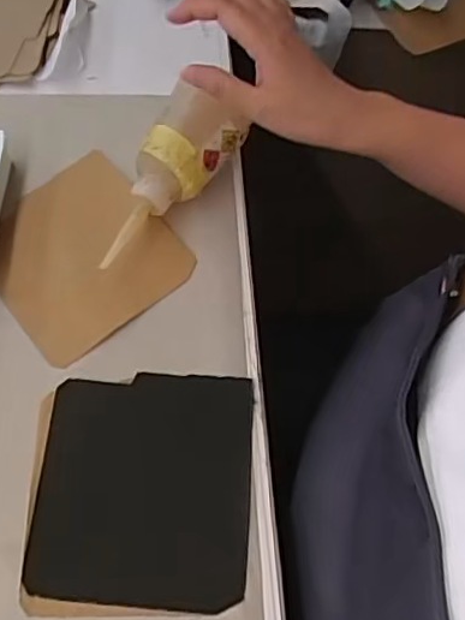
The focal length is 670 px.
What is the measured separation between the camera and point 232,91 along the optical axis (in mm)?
453

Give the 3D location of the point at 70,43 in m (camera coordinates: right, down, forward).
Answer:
(-0.144, -0.236, 0.562)

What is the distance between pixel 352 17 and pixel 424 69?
3.47 inches

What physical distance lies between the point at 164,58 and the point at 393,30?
0.243 m

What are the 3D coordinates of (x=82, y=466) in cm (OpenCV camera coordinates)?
(-10.7, 10.9, 48.8)

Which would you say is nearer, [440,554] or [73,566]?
[440,554]

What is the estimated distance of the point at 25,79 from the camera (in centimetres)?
54.4

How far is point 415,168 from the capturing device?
49.0cm

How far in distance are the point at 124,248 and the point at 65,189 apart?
78 mm

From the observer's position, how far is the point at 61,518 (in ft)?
1.589

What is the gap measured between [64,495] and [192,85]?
0.995 ft

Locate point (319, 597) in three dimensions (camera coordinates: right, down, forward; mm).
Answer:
(47, 158, 401)

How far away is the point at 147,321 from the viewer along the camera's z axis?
1.548 ft

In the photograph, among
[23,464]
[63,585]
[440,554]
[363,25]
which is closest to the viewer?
[440,554]

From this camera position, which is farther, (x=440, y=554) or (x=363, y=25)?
(x=363, y=25)

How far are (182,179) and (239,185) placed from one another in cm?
5.5

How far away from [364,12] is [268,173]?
13.08 inches

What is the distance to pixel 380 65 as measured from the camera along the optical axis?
25.12 inches

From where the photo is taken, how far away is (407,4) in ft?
2.052

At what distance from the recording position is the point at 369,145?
472mm

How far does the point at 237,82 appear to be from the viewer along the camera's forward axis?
1.476 feet

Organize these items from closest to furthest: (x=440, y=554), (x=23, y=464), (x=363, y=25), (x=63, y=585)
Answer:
(x=440, y=554) → (x=23, y=464) → (x=63, y=585) → (x=363, y=25)
